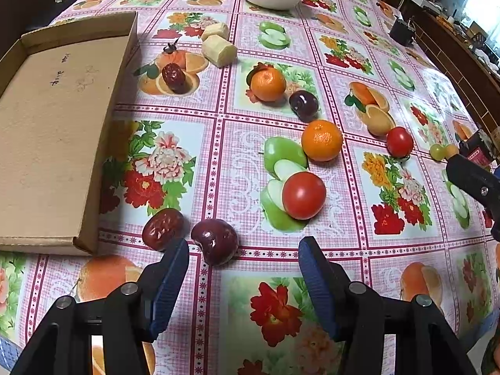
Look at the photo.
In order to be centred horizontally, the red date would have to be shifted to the right.
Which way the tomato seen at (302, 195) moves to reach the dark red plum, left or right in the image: left.
